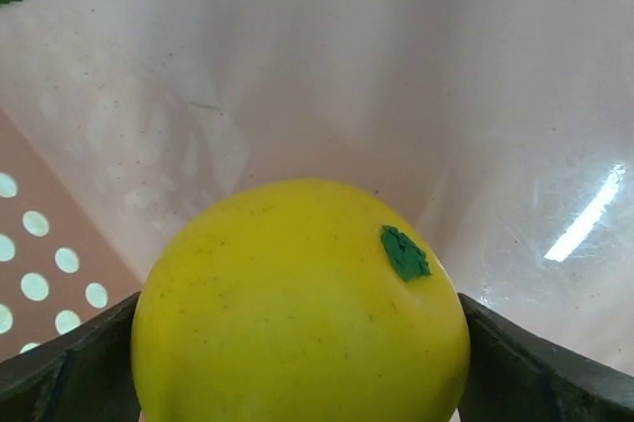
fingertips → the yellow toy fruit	52 millimetres
